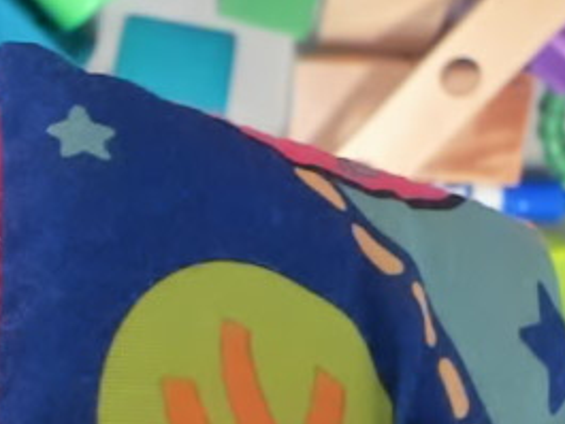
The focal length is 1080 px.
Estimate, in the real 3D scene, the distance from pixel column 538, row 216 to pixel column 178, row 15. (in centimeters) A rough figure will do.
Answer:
16 cm
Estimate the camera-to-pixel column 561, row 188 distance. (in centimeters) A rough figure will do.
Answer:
42 cm
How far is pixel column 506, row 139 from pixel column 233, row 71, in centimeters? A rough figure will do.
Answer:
10 cm
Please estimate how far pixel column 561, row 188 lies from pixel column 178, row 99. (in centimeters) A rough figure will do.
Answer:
15 cm
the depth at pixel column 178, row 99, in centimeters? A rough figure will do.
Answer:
40 cm
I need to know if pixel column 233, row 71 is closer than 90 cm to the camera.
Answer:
yep
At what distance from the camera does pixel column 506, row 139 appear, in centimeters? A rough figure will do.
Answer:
41 cm
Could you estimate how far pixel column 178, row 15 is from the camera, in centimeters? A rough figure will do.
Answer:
41 cm
